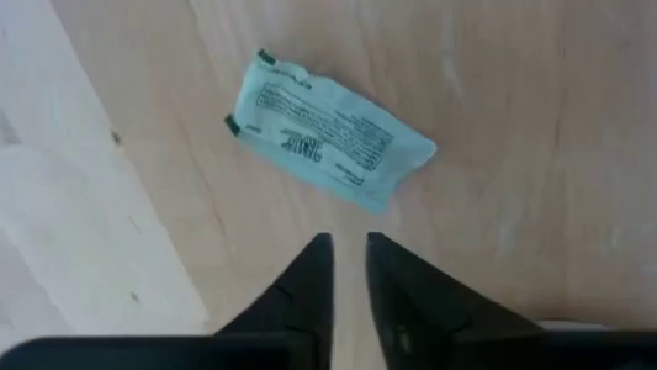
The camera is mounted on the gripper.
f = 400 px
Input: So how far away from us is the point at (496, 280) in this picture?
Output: 0.141 metres
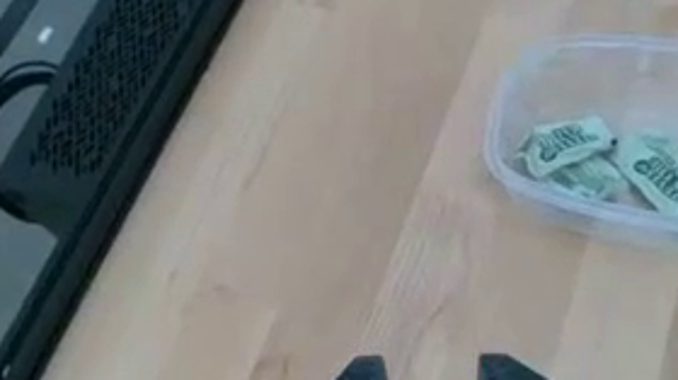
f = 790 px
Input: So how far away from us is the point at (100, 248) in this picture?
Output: 0.449 metres
